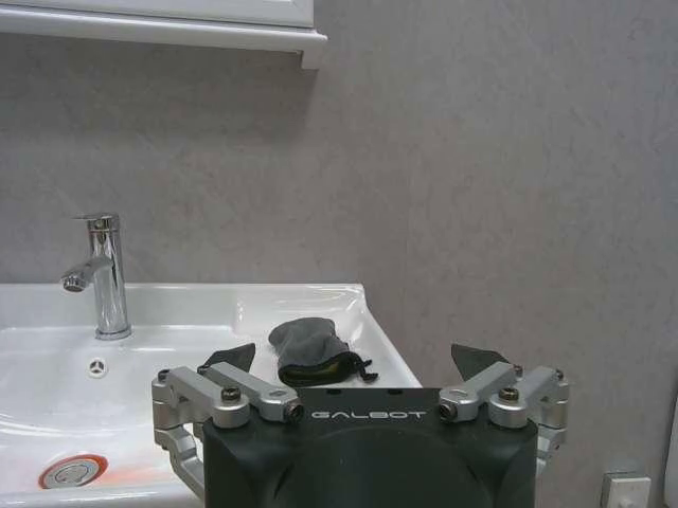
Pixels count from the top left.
With the towel @ (309, 349) as zero, what's the depth of point (307, 286)? I need it in inches.
8.6
From where the camera sits, does point (283, 67) lie nearer than point (529, 260)? True or false?
true
Of point (629, 350) and point (478, 18), which sits deeper in the scene?
point (629, 350)
I want to know how far point (453, 142) is from the camera. I need it in inches.
29.0
20 inches: is point (592, 132) farther than that from the camera? True or false?
true
Between point (629, 350) and point (592, 132), how far is it? I need it in inches.
17.7
